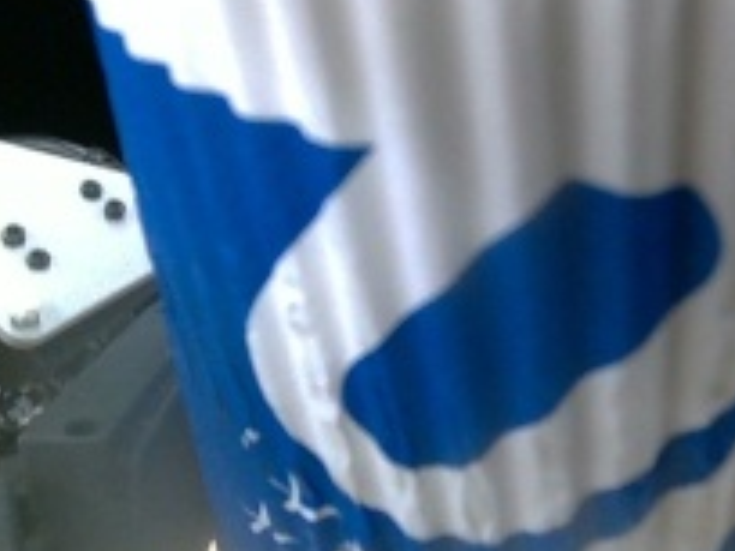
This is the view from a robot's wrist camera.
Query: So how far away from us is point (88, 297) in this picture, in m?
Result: 0.180 m
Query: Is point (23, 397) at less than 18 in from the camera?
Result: Yes
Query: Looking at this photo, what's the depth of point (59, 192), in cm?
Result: 18.7 cm
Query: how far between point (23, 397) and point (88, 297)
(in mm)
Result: 48 mm
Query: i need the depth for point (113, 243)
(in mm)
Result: 188 mm
